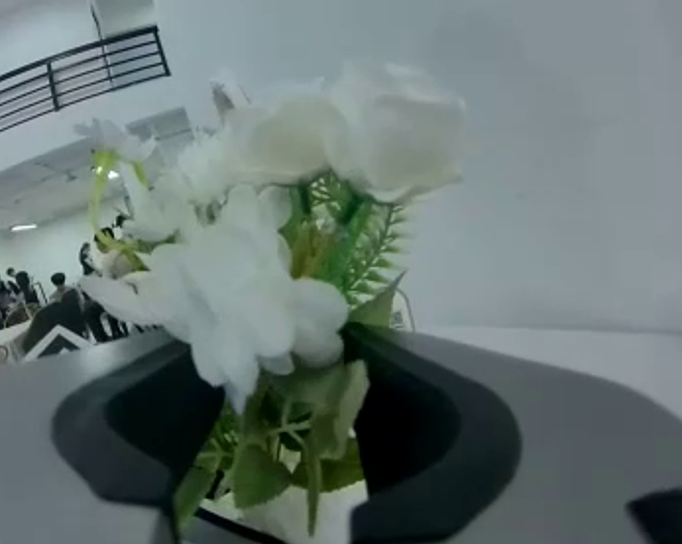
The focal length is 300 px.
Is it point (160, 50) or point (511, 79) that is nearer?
point (511, 79)

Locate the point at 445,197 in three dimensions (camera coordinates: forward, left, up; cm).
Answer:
(47.0, -17.2, 11.4)

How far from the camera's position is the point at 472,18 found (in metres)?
0.265

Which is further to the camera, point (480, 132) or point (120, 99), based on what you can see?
point (120, 99)

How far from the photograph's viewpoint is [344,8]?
39.1 centimetres

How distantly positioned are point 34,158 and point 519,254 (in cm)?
427.4

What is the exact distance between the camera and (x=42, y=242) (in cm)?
390.6

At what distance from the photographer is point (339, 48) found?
46.4 centimetres

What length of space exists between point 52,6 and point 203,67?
12.747 ft

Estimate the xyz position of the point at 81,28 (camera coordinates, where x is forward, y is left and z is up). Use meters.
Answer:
(2.126, 3.557, 3.133)

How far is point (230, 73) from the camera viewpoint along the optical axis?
3.203ft

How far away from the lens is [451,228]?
1.618ft

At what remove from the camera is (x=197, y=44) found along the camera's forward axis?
1234mm

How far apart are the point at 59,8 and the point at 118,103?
2084 millimetres

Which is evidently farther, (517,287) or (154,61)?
(154,61)

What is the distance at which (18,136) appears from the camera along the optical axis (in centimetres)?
193.4

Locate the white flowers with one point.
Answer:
(278,217)

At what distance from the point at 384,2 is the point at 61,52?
464.0 cm
